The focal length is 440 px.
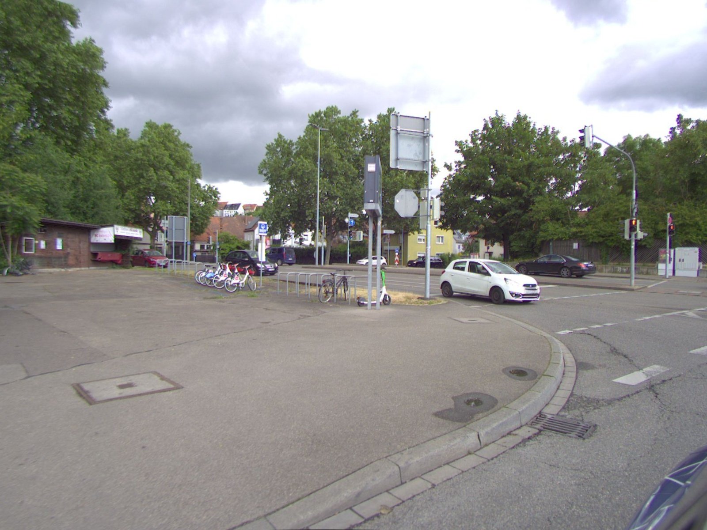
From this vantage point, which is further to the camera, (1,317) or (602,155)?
(602,155)

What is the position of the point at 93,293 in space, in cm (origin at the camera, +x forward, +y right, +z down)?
(1578, -967, 101)

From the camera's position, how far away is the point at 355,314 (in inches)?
444

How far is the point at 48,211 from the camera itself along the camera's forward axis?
25.6 m

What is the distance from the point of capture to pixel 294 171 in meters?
53.2

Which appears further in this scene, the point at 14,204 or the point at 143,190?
the point at 143,190

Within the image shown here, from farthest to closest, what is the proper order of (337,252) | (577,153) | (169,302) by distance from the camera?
(337,252) > (577,153) > (169,302)

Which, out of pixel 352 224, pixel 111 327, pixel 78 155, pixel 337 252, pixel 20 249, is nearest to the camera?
pixel 111 327

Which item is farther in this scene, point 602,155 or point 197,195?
point 197,195

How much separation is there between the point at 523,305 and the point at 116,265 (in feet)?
90.6

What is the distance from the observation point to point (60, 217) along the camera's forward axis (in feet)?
83.4

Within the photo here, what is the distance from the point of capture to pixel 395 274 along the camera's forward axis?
28217mm

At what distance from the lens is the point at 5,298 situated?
43.8 ft

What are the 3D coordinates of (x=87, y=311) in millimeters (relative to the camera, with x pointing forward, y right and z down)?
(10544, -6625, 1123)

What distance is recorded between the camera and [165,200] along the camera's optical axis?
56.4 meters

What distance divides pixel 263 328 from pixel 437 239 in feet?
228

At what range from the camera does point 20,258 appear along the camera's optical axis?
20.9 meters

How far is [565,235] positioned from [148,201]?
186ft

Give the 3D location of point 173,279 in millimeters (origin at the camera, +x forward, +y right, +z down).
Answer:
(21837, -9158, 731)

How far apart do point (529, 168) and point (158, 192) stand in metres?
44.4

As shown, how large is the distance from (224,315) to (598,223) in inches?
1256

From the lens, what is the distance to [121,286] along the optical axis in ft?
58.5

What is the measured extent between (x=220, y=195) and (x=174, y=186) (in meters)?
10.4
